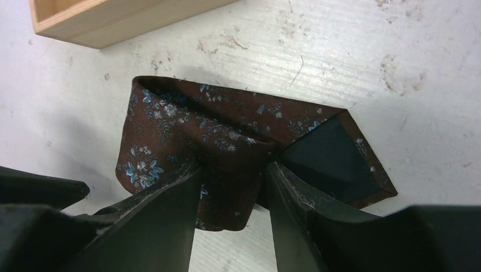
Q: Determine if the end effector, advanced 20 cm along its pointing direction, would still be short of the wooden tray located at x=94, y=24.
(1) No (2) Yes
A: 1
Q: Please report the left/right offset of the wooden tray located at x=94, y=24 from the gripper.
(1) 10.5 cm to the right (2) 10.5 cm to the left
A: 2
